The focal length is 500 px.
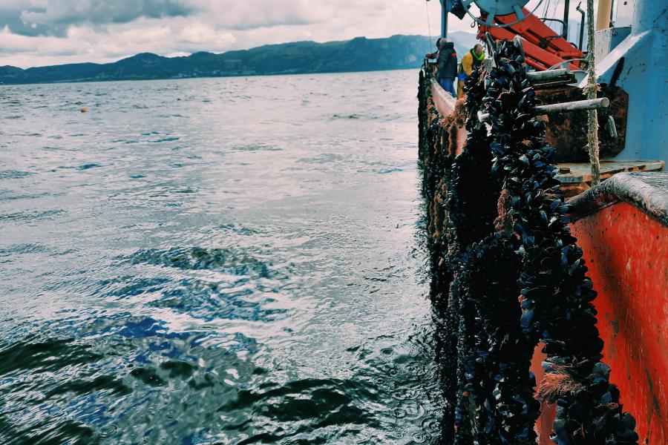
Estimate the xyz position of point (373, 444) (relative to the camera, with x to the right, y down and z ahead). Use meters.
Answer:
(0.31, 1.73, 3.86)

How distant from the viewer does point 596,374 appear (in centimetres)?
149

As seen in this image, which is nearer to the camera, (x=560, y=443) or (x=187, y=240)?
(x=560, y=443)

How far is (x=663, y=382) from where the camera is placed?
1354 mm

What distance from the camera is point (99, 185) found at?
48.0 ft

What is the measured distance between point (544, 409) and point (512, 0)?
918 centimetres

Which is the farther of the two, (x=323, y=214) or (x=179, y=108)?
(x=179, y=108)

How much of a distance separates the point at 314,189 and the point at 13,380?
9125 mm

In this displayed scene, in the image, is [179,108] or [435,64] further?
[179,108]

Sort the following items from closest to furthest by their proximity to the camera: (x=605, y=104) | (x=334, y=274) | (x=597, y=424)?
(x=597, y=424)
(x=605, y=104)
(x=334, y=274)

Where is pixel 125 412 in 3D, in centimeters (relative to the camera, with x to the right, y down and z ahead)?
(-184, 168, 438)

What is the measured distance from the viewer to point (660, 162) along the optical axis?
3771mm

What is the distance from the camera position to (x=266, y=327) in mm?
5840

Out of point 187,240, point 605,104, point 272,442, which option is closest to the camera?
point 605,104

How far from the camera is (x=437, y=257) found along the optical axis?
18.8 ft

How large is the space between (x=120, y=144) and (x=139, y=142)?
915mm

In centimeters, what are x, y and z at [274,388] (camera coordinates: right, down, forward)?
(-56, 156, 467)

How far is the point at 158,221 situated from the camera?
10523mm

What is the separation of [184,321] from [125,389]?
1364mm

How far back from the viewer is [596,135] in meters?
2.21

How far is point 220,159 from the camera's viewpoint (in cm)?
1942

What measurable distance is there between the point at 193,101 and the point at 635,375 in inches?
2724

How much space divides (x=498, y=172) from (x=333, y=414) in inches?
114
